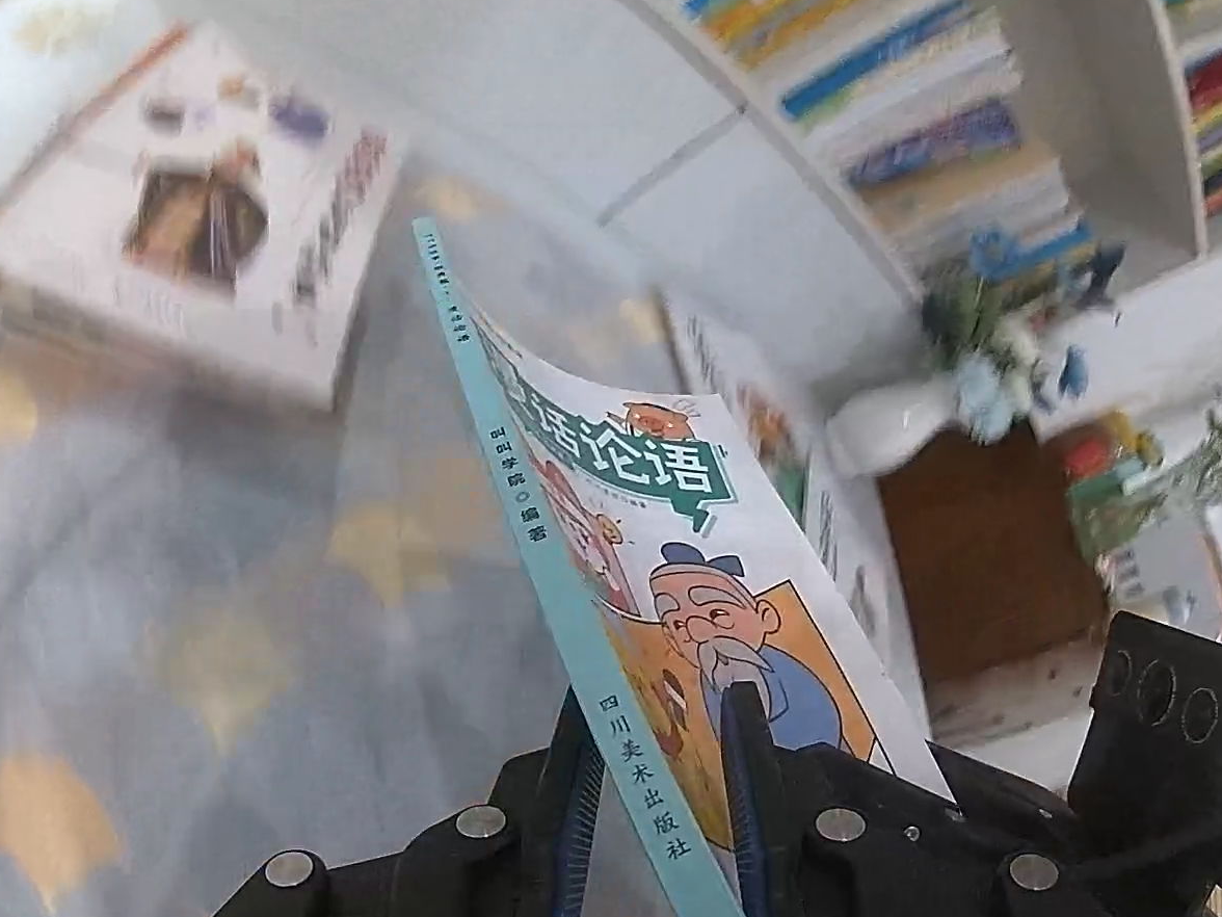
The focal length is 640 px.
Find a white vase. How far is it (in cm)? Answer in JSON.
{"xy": [879, 431], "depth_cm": 69.9}
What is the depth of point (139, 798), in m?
0.142
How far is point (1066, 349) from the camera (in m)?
0.683
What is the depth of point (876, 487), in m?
0.840
